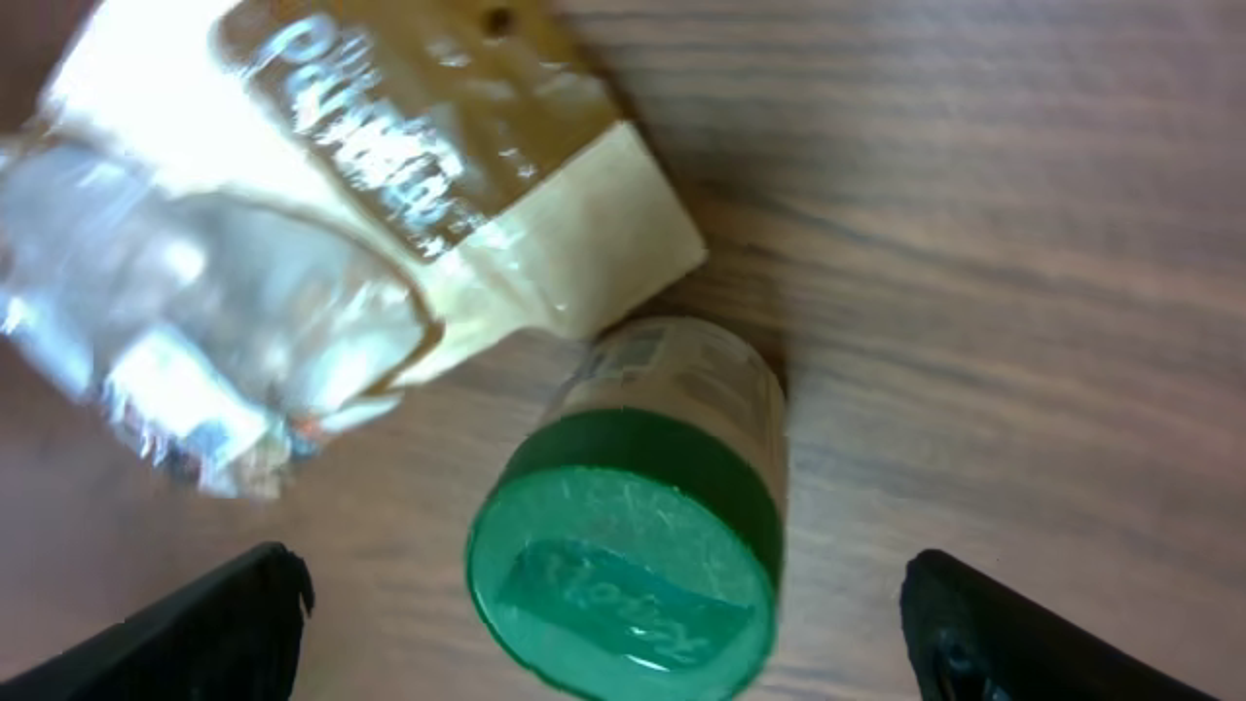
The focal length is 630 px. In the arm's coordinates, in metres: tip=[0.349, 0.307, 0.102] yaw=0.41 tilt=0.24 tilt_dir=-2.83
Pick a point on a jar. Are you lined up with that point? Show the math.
Jar: at (633, 526)
Going straight down, the gripper lands at: (645, 495)
Offset right in the picture ~ -0.002 m
Offset up in the picture ~ -0.007 m
Picture right, in the arm's axes = (cos(yaw), sin(yaw)) = (cos(0.41), sin(0.41)) = (0.917, 0.399)
Picture up, in the arm's axes = (-sin(yaw), cos(yaw)) = (-0.399, 0.917)
Move = offset right * picture right + offset up * picture up = -0.002 * (0.917, 0.399) + (-0.007) * (-0.399, 0.917) = (0.001, -0.007) m
Target = tip + move = (0.349, 0.307) + (0.001, -0.007) = (0.350, 0.300) m
Distance to move = sqrt(0.001**2 + (-0.007)**2) = 0.007 m
Lined up (within 0.02 m)? 0.007 < 0.02, so yes
